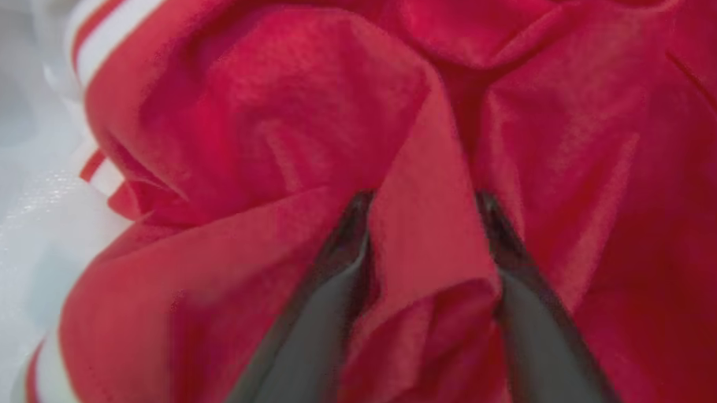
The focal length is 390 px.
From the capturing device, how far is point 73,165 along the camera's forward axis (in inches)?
5.43

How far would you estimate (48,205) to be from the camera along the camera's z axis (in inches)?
5.44

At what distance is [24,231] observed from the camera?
0.450 feet

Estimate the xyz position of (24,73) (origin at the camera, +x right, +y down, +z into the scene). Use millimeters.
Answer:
(-93, -36, 114)

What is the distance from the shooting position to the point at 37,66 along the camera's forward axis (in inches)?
4.52

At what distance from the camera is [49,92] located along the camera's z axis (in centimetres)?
12.2

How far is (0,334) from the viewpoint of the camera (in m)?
0.14

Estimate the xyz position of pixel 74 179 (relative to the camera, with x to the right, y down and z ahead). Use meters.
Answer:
(-0.095, -0.008, 0.139)

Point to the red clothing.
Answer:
(263,85)

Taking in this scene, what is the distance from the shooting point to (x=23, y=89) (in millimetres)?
117

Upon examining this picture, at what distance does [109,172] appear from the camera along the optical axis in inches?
5.45
